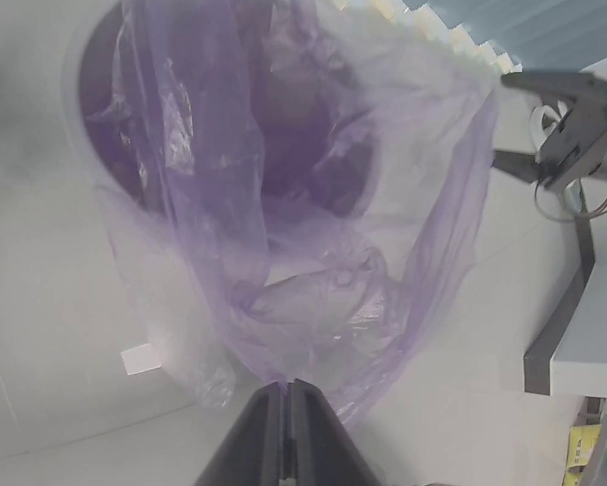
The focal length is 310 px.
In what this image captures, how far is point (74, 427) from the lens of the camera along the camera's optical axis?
27.0cm

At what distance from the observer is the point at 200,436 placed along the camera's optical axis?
0.35 meters

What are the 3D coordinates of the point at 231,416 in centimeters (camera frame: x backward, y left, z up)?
(-38.1, 9.4, -23.4)

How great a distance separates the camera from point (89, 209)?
0.31m

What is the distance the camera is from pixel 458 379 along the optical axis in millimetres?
656

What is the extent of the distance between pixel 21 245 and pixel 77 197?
0.279ft

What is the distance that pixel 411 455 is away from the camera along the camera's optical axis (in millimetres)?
548

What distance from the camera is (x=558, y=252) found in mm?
1129

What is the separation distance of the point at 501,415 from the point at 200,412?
2.825ft

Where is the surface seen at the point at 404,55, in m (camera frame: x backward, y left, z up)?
(-0.741, -0.279, 0.501)

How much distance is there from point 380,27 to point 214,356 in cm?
84.0

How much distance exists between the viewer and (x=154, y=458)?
0.32 m

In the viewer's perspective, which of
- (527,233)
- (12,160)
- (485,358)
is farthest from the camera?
(527,233)

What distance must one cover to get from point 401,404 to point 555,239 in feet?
3.62

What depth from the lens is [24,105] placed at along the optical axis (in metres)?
0.27

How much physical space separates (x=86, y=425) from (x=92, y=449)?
0.03m

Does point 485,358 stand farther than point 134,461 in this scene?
Yes

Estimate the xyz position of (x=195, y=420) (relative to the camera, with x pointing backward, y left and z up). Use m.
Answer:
(-0.352, 0.134, -0.228)

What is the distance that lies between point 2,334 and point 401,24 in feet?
3.54

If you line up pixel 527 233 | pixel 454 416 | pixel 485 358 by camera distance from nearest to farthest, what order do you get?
pixel 454 416
pixel 485 358
pixel 527 233

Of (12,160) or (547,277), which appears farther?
(547,277)

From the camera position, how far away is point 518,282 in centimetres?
86.9

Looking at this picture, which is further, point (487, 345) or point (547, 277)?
point (547, 277)
